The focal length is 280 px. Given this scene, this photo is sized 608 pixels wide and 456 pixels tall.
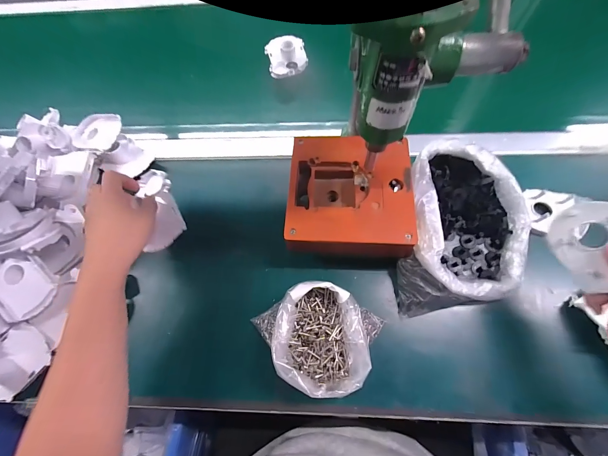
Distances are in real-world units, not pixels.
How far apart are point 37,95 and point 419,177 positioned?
138.2 centimetres

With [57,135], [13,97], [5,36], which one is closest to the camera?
[57,135]

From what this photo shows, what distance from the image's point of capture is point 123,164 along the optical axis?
1.406 feet

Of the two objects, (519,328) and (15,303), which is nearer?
(15,303)

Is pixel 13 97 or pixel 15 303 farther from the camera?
pixel 13 97

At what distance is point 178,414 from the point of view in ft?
1.426

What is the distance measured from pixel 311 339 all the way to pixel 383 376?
0.348ft

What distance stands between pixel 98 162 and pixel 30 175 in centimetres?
9.3

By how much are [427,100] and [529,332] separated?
0.921 m

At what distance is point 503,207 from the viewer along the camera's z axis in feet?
1.225

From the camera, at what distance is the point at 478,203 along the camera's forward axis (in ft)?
1.264

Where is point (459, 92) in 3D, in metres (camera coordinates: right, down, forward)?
(0.550, -0.478, 0.981)

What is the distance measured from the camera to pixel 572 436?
20.61 inches

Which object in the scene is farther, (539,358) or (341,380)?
(539,358)

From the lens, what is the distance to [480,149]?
0.361 m

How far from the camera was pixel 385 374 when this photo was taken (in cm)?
33.2

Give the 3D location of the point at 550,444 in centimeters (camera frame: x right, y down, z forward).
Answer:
(50.7, 44.4, 57.0)

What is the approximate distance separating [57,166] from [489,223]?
2.040ft

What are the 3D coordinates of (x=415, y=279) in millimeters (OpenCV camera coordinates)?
(133, 61, 332)

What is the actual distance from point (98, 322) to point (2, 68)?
4.109 feet

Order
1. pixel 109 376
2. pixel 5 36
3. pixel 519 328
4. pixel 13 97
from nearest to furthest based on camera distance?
pixel 109 376
pixel 519 328
pixel 5 36
pixel 13 97

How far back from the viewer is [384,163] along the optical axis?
1.163 feet

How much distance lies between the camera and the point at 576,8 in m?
0.862
